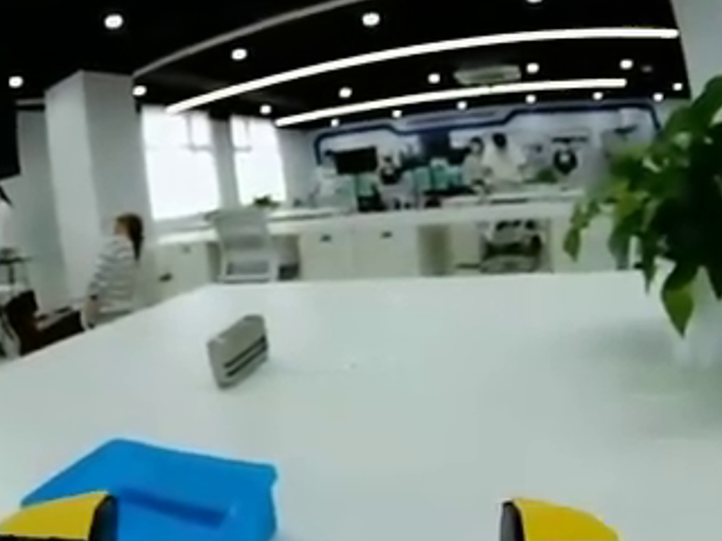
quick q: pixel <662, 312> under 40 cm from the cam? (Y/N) N
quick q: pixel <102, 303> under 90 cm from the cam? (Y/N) N
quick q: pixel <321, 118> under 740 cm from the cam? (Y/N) Y
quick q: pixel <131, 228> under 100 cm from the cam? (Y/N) N
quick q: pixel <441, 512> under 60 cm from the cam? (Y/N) Y
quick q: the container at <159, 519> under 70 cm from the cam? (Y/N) Y
